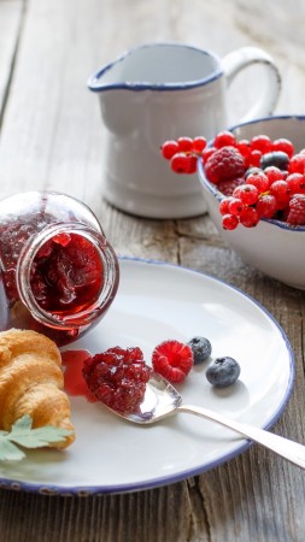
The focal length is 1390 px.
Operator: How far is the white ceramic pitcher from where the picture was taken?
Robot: approx. 78.9 centimeters
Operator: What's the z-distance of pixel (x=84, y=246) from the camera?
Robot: approx. 64.2 centimeters
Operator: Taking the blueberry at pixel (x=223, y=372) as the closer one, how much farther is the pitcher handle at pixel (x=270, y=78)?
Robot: approx. 20.1 centimeters
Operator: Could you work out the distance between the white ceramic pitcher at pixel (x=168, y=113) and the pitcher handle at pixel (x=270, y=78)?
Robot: approx. 7.9 centimeters
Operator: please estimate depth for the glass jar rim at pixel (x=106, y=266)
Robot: approx. 64.0 centimeters
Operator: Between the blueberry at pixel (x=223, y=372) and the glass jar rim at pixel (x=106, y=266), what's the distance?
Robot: approx. 7.2 centimeters
